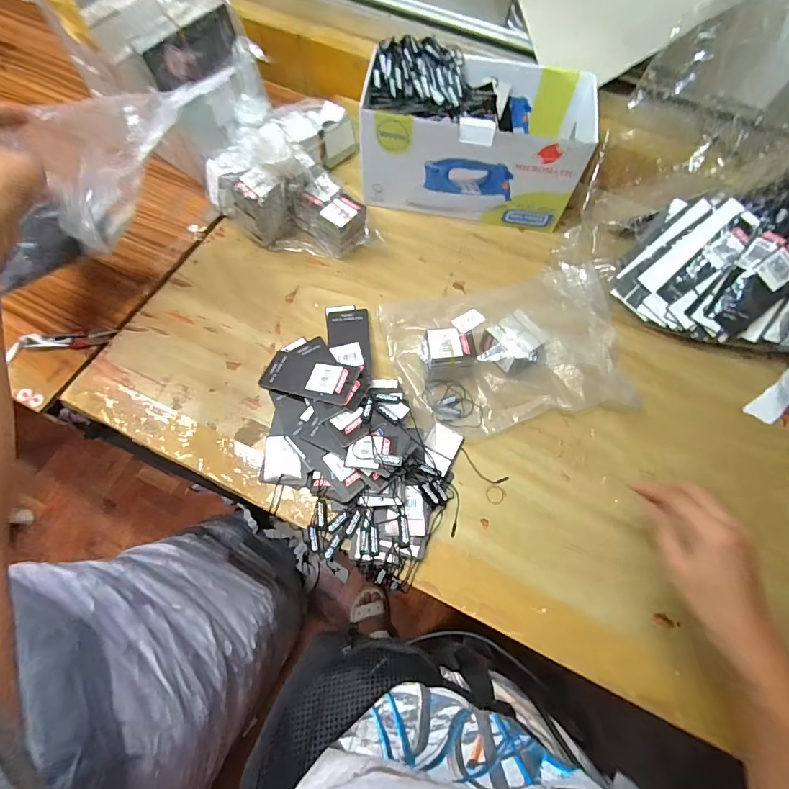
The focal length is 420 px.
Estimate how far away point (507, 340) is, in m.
0.449
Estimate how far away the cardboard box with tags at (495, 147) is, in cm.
54.6
